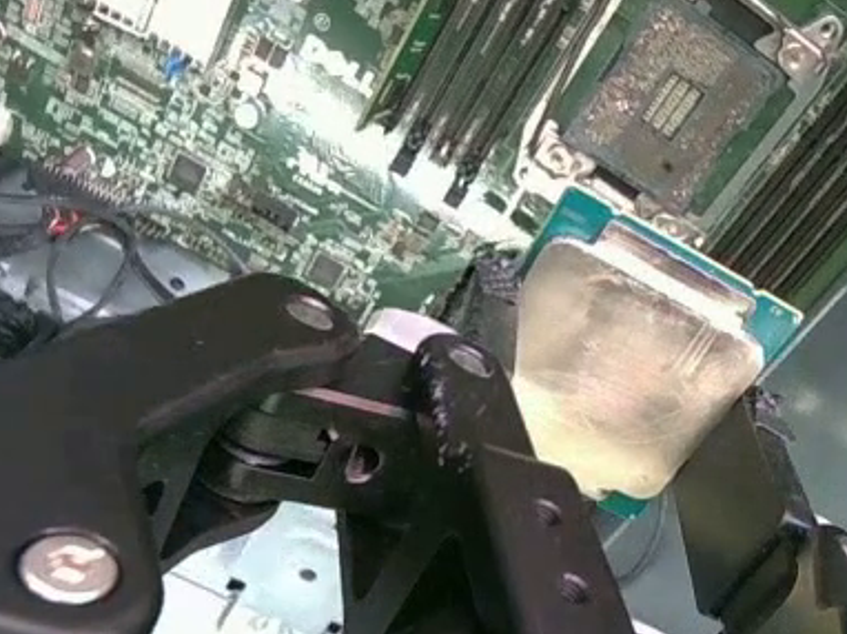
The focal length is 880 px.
The chip at 686,87 — how wide is it in reality, in meters? Tell me briefly. Answer: The chip at 686,87 has a width of 0.047 meters.
Along the viewing direction, how far away is the chip at 686,87, in meters? Tell me briefly. Answer: Looking through the camera, the chip at 686,87 is about 0.290 meters away.
